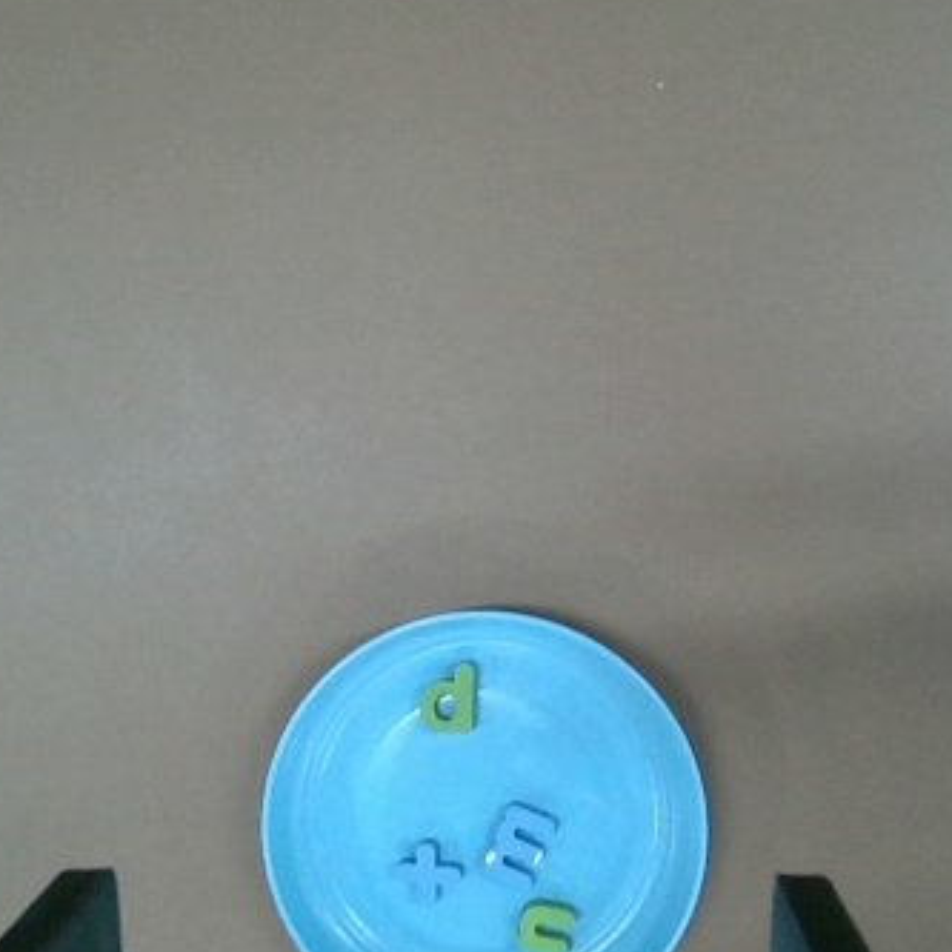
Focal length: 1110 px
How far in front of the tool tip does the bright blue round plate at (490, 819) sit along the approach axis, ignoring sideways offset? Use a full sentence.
The along-axis distance from the fingertips to the bright blue round plate at (490, 819) works out to 34.4 cm.
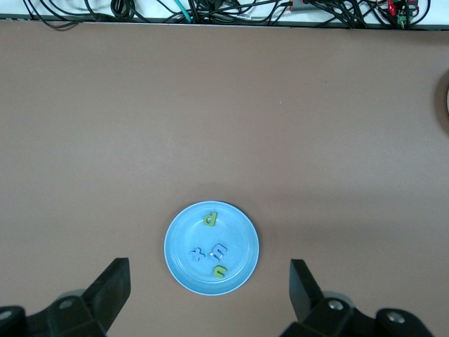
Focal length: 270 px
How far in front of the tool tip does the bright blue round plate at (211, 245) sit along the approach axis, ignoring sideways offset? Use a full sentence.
The along-axis distance from the fingertips to the bright blue round plate at (211, 245) works out to 41.7 cm.
